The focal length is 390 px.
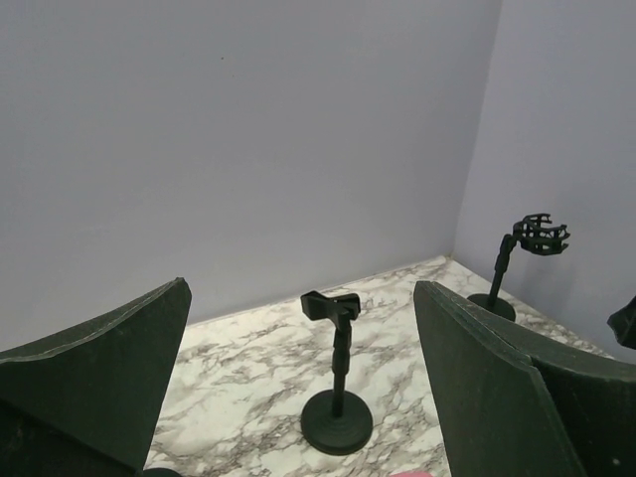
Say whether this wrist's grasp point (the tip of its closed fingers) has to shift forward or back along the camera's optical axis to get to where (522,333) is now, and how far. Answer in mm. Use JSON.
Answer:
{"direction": "back", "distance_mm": 56}

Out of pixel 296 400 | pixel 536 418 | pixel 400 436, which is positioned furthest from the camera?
pixel 296 400

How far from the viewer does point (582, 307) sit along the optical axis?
0.822m

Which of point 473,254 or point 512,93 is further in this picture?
point 473,254

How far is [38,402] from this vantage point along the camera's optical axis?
0.226 feet

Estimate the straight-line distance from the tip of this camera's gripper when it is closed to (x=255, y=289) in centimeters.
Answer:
70.7

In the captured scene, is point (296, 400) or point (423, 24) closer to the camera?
point (296, 400)

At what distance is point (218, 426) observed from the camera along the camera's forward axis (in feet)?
1.904

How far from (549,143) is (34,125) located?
3.059ft

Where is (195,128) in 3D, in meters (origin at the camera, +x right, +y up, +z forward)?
(-0.208, 0.190, 0.644)

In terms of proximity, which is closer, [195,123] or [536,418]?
[536,418]

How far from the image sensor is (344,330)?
1.612 feet

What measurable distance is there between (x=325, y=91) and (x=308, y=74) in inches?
1.88

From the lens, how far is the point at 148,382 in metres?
0.114

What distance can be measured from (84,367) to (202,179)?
637mm

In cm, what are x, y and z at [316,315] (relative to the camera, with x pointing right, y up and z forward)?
(-0.5, -9.5, 51.3)

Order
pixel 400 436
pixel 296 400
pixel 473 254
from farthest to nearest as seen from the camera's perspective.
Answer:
1. pixel 473 254
2. pixel 296 400
3. pixel 400 436

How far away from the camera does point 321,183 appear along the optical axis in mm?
808

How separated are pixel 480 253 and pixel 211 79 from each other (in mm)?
787

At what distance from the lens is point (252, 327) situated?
0.790 metres

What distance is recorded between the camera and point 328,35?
27.03 inches

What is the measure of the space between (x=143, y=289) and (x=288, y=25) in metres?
0.532

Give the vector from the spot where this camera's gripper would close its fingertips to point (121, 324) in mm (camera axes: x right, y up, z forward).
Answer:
(-45, -2, -50)

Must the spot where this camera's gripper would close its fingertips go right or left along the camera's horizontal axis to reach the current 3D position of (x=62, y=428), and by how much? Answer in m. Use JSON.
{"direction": "left", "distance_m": 0.044}

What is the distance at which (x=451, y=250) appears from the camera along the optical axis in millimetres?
1119

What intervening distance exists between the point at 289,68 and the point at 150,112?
24.7 cm

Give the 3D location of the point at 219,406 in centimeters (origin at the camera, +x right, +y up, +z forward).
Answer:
(-16.0, -25.9, 61.2)
